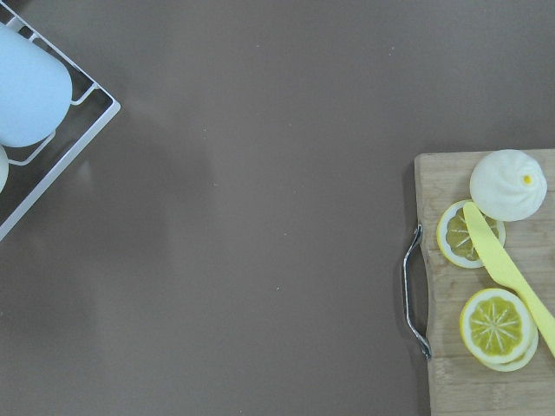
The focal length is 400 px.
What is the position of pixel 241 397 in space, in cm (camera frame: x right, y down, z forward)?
(-3.2, 16.3, 35.0)

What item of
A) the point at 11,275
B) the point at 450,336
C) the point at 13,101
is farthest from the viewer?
the point at 11,275

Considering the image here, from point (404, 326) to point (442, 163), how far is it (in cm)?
14.8

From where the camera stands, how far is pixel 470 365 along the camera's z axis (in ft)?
1.10

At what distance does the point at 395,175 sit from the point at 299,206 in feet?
0.30

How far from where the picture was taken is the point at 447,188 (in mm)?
353

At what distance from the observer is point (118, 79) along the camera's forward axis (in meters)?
0.38

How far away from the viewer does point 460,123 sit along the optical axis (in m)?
0.38

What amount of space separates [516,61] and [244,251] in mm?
313

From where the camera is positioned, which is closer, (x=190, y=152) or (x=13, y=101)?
(x=13, y=101)

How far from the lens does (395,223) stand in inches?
14.42

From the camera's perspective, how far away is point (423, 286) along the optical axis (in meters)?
0.36

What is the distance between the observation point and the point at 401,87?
0.38 m

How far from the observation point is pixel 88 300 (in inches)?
14.20

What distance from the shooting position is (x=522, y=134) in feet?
1.23

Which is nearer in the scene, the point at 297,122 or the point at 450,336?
the point at 450,336

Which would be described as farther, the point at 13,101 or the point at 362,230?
the point at 362,230

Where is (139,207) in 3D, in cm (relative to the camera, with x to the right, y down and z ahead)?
(-12.7, -0.3, 36.9)

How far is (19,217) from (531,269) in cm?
45.7

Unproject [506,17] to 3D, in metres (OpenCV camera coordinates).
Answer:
(0.219, -0.185, 0.385)

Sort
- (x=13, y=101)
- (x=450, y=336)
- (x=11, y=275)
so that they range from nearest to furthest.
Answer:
(x=13, y=101) < (x=450, y=336) < (x=11, y=275)

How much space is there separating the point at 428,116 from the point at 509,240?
131 millimetres

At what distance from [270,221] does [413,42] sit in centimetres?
21.8
